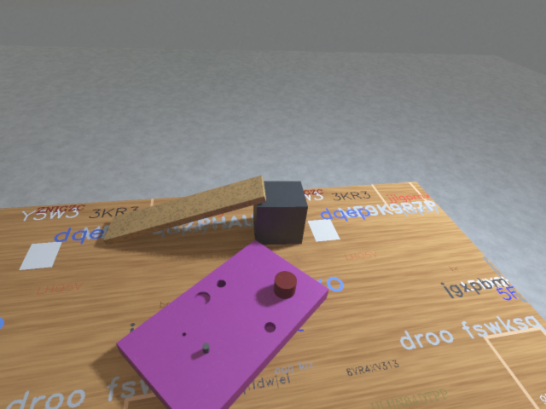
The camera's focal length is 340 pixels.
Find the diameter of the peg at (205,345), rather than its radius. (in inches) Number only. 0.3
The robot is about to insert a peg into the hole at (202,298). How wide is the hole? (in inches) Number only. 0.7
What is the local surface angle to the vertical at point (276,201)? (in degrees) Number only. 90
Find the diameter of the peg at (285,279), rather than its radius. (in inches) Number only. 1.0
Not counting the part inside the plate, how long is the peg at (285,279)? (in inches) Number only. 0.7
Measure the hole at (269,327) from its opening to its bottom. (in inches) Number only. 0.3
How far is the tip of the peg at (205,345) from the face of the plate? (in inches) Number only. 0.3
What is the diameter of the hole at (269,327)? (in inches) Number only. 0.5
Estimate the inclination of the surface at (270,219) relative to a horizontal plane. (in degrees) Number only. 90
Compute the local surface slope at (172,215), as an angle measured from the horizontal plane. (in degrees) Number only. 19
